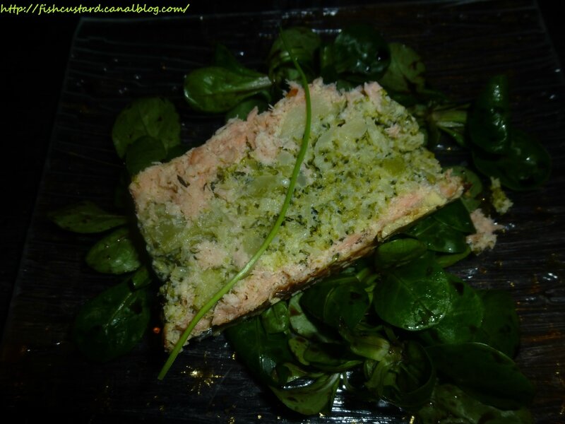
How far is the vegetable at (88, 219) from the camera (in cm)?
21.2
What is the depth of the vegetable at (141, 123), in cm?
23.0
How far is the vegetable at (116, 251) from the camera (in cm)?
20.3
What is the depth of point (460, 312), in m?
0.17
